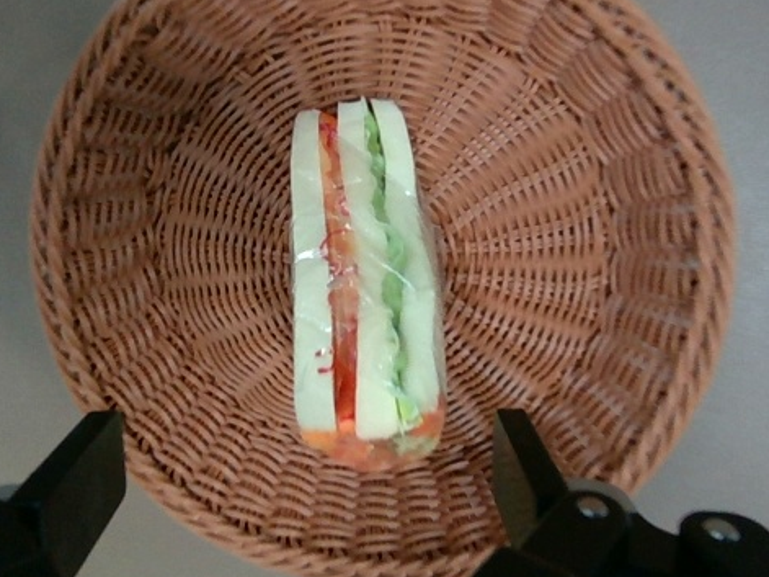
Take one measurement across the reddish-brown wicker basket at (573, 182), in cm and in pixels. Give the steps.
Physical size ≈ 28.9 cm
Opposite edges: (75, 395), (685, 69)
Size in the image = √((685 - 75)² + (395 - 69)²) = 692 px
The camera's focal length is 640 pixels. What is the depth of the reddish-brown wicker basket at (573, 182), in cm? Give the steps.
Depth = focal length × physical size / size in the image = 640 × 28.9 / 692 = 26.7 cm
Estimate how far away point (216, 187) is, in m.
0.30
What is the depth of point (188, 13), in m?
0.26
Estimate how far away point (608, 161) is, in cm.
27.7
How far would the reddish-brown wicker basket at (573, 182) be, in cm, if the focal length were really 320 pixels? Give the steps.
Depth = focal length × physical size / size in the image = 320 × 28.9 / 692 = 13.4 cm
